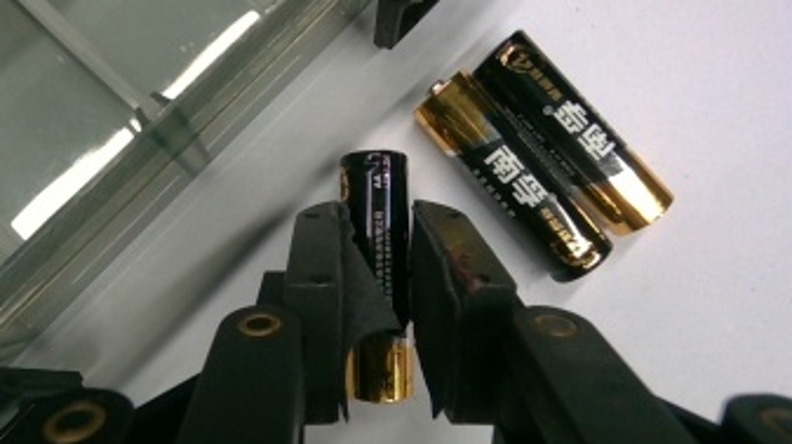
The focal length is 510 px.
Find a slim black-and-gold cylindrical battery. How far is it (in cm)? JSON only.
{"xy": [628, 198], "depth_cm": 10.5}
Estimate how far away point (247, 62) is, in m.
0.07
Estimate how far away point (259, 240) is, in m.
0.11
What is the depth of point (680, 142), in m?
0.12
